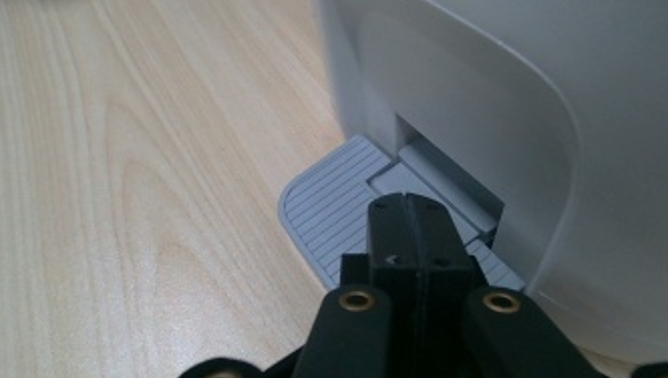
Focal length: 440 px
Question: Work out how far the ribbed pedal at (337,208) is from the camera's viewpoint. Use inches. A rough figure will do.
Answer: about 4 inches

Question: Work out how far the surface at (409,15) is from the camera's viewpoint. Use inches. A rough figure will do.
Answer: about 3 inches

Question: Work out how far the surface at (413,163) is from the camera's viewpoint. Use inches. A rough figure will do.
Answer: about 5 inches

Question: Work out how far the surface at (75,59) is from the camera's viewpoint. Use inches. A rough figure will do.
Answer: about 8 inches

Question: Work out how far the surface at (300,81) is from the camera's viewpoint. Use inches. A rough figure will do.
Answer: about 7 inches

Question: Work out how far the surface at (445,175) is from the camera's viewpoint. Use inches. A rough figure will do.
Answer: about 4 inches

